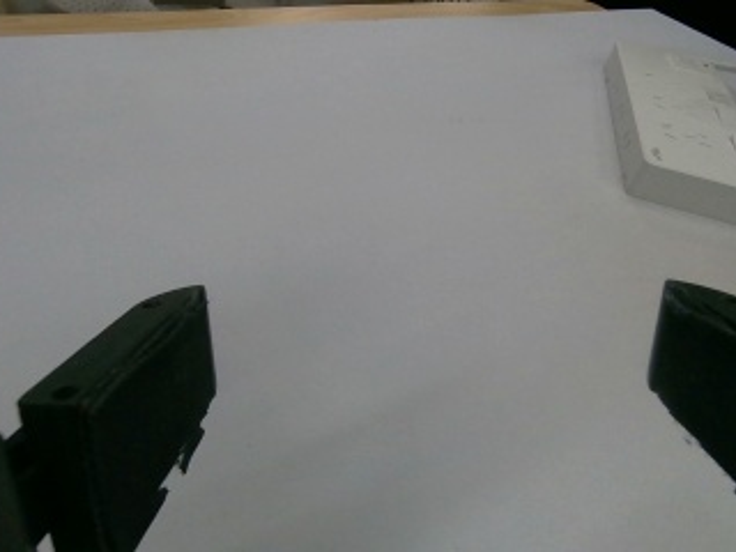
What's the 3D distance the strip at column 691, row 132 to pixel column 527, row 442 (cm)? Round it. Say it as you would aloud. twenty-six centimetres
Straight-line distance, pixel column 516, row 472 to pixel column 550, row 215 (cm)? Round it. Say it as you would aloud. sixteen centimetres
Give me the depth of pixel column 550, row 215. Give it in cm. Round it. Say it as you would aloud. twenty-eight centimetres
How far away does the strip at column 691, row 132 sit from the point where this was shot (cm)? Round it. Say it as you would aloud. thirty-two centimetres
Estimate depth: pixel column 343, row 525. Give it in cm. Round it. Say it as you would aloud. fifteen centimetres
